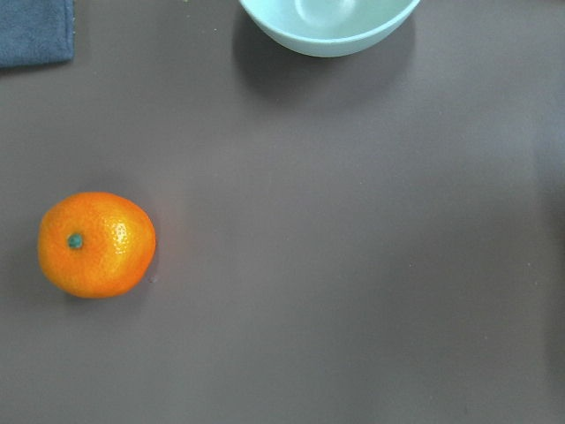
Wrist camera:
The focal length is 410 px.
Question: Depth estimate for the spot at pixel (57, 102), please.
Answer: Estimated at 32.8 cm.

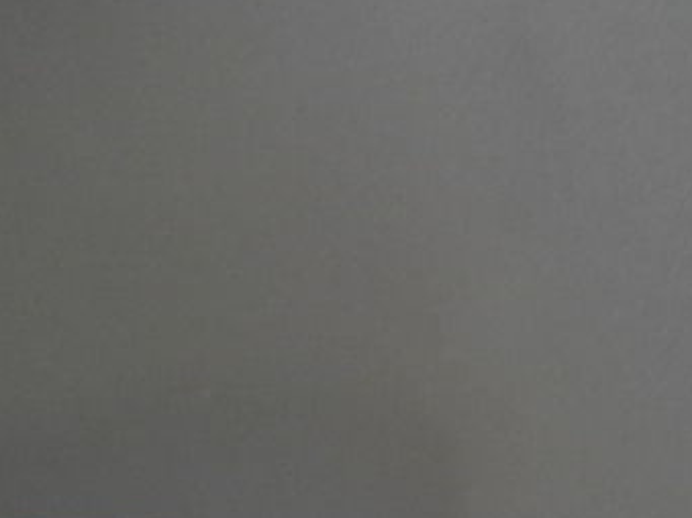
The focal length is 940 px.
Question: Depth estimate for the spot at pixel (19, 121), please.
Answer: Estimated at 21.2 cm.

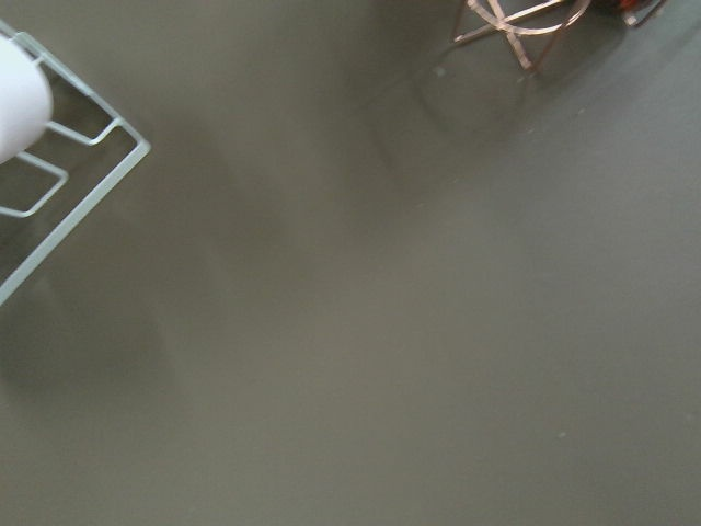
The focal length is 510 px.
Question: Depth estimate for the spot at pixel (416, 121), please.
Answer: Estimated at 38.5 cm.

